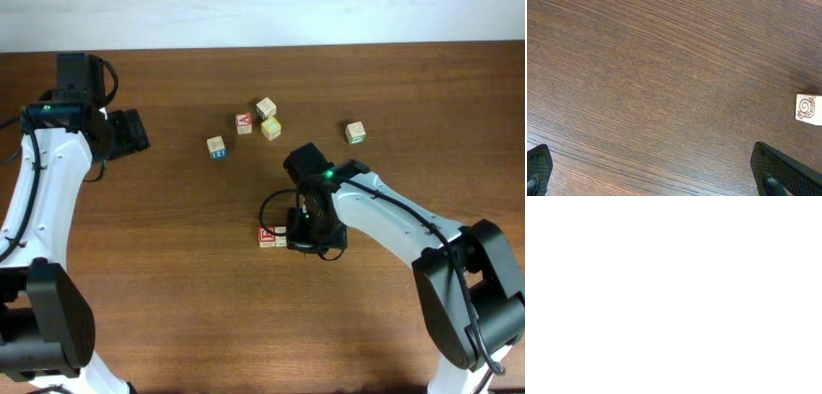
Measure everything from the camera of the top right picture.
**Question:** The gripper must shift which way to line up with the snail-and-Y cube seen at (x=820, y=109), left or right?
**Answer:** right

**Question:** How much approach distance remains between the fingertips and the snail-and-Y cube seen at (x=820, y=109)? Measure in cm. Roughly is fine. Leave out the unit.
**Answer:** 11

